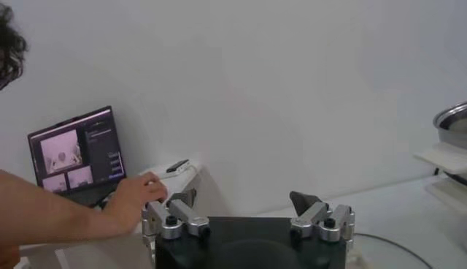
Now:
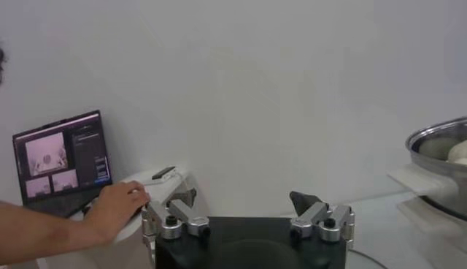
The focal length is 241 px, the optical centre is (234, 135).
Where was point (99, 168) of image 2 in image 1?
[113, 163]
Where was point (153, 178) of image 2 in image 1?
[167, 171]
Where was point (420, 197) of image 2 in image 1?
[452, 177]
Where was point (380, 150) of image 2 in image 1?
[400, 135]
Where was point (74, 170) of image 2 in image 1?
[88, 167]
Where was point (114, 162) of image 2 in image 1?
[127, 157]
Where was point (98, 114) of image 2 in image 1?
[110, 110]
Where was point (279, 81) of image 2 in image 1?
[291, 67]
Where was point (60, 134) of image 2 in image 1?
[74, 131]
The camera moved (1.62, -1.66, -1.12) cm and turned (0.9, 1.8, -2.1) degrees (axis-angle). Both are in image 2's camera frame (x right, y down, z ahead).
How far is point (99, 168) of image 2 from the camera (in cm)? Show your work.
In image 1: (113, 163)
Lens distortion: small
Corrected for the turn = (113, 163) rotated by (-0.9, -1.8, 2.1) degrees = (102, 163)
Disparity in y = 163 - 168 = -5 px, too small to triangulate
Depth by eye ≈ 75.4 cm
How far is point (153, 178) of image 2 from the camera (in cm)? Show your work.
In image 1: (167, 171)
Lens distortion: small
Corrected for the turn = (167, 171) rotated by (-0.9, -1.8, 2.1) degrees = (157, 173)
Disparity in y = 173 - 178 = -5 px, too small to triangulate
Depth by eye ≈ 65.1 cm
